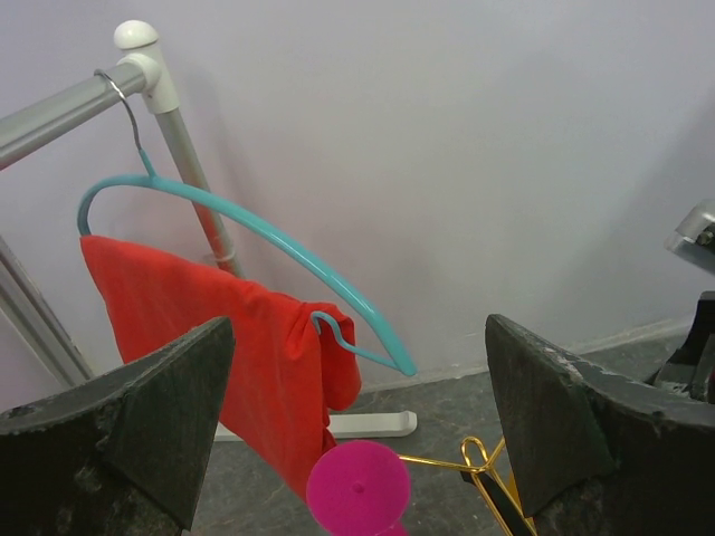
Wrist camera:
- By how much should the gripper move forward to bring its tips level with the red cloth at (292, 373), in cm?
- around 6.4 centimeters
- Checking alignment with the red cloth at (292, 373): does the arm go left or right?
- left
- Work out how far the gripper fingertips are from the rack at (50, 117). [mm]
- around 221 millimeters
